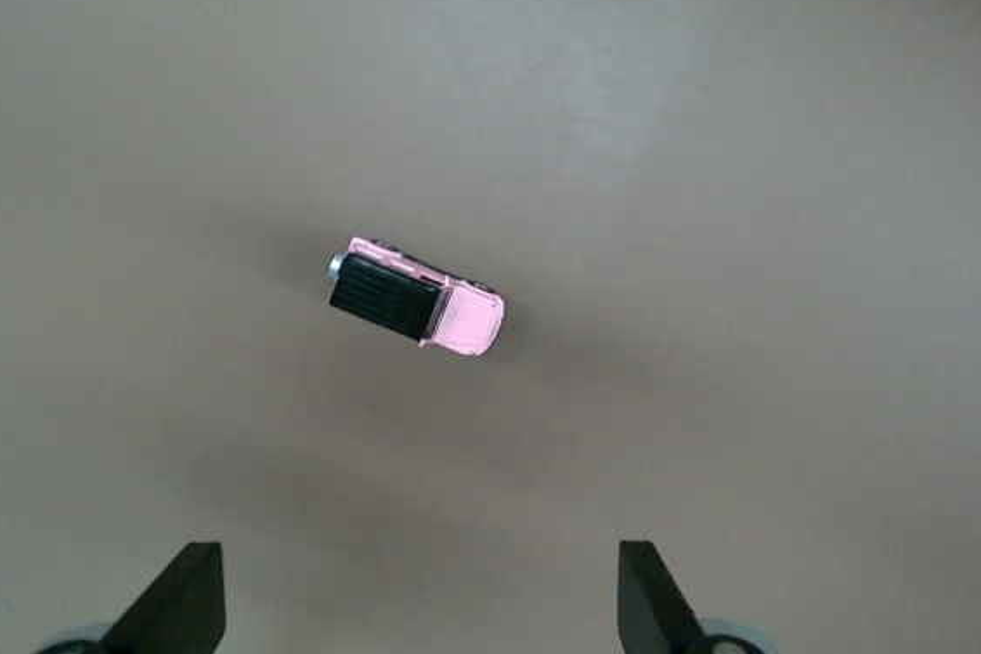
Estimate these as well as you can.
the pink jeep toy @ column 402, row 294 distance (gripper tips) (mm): 313
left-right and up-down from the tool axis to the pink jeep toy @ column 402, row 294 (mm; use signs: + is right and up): (-33, 40)
